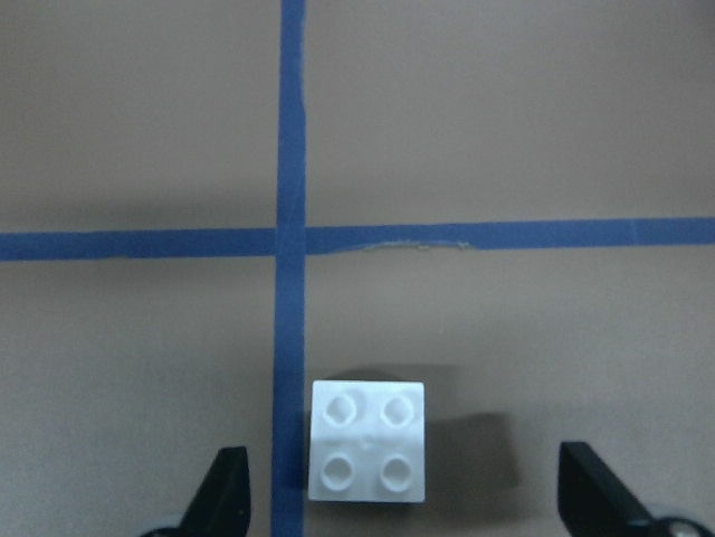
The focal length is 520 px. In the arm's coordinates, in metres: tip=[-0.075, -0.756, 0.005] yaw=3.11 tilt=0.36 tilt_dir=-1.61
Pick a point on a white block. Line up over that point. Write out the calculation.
White block: at (365, 424)
Spot straight below the gripper: (400, 456)
Error right in the picture ≈ -0.010 m
Error up in the picture ≈ 0.011 m
Picture right, in the arm's axes = (cos(yaw), sin(yaw)) = (cos(3.11), sin(3.11)) = (-1.000, 0.032)
Picture up, in the arm's axes = (-sin(yaw), cos(yaw)) = (-0.032, -1.000)
Move = error right × picture right + error up × picture up = -0.010 × (-1.000, 0.032) + 0.011 × (-0.032, -1.000) = (0.010, -0.011) m
Target = tip + move = (-0.075, -0.756) + (0.010, -0.011) = (-0.065, -0.767) m
Distance to move = √(0.010² + (-0.011)²) = 0.015 m
Lined up to begin with (within 0.02 m)? 0.015 < 0.02, so yes
